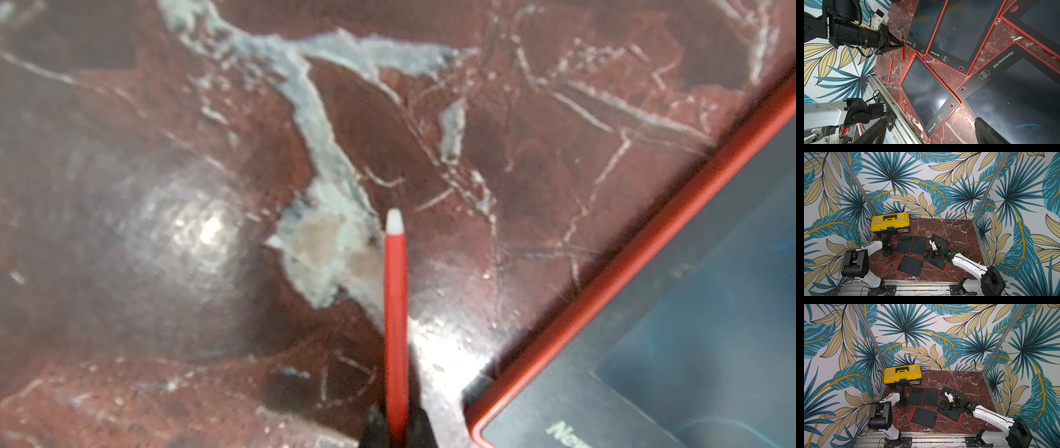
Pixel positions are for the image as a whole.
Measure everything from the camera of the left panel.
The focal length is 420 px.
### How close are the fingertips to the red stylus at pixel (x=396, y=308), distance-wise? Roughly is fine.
3 cm

